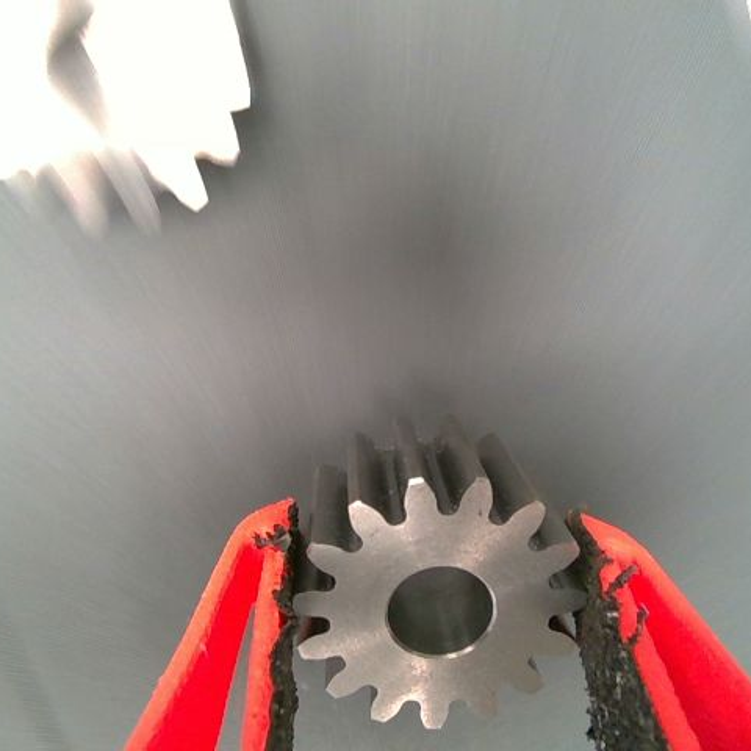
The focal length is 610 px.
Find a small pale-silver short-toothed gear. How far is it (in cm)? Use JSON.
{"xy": [440, 546], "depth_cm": 8.0}
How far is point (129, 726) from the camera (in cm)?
17.0
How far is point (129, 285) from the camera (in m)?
0.132
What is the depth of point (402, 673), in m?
0.086
